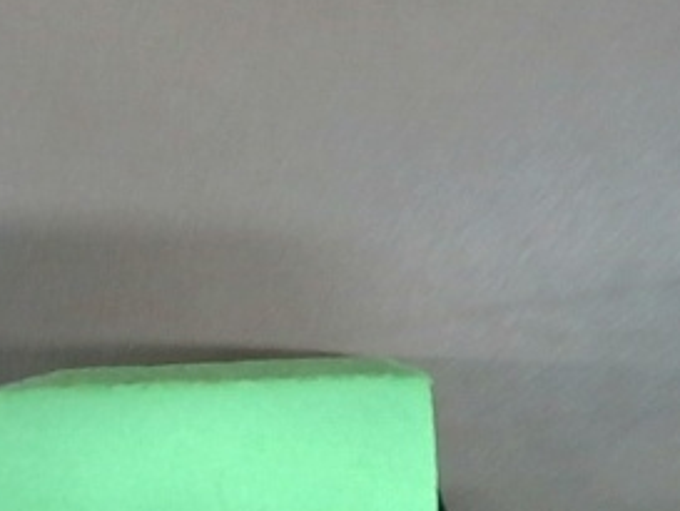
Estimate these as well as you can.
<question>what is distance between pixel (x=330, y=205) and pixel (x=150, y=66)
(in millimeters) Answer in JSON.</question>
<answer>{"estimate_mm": 47}</answer>
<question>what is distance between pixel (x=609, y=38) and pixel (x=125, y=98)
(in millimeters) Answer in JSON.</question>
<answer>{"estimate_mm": 101}</answer>
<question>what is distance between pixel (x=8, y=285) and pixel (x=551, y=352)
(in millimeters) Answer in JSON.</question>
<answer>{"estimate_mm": 110}</answer>
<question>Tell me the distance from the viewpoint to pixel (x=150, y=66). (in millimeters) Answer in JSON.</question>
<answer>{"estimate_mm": 194}</answer>
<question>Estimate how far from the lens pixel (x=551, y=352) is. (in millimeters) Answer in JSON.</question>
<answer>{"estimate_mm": 200}</answer>
